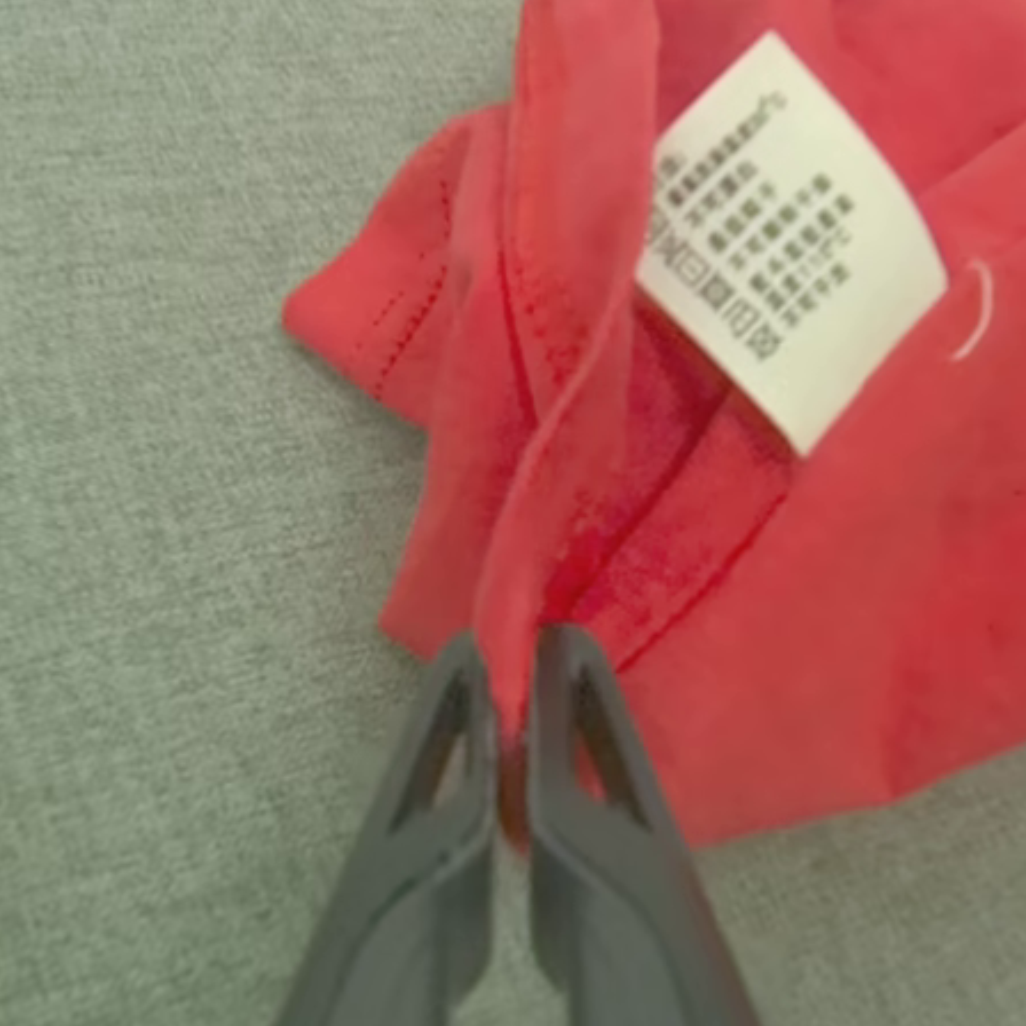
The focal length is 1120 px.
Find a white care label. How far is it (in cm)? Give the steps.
Position in the image: (786, 264)
Edge pixels: (674, 124), (889, 350)
Size in pixels = sqrt((889 - 674)**2 + (350 - 124)**2) = 312 px
True size ~ 3.5 cm
Depth = focal length * true size / size in pixels = 1120 * 3.5 / 312 = 12.6 cm
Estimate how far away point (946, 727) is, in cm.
13.5
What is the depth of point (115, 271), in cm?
16.5
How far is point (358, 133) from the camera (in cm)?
19.2
